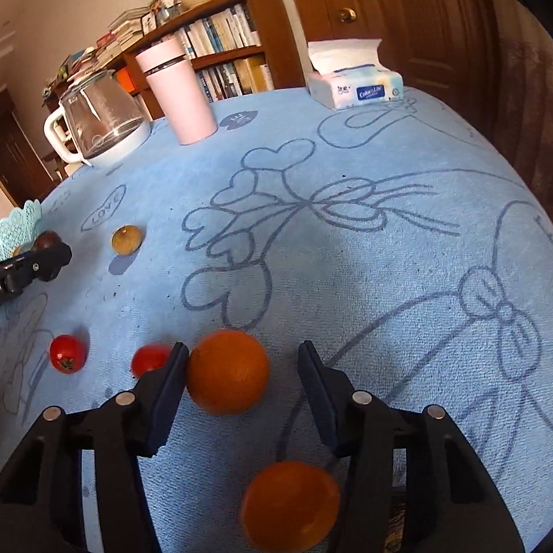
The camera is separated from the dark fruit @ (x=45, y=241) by 17.0 centimetres.
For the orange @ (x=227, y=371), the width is 3.5 centimetres.
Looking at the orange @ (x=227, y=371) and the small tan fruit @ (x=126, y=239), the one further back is the small tan fruit.
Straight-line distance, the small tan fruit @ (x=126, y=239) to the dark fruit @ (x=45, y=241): 7.4 centimetres.
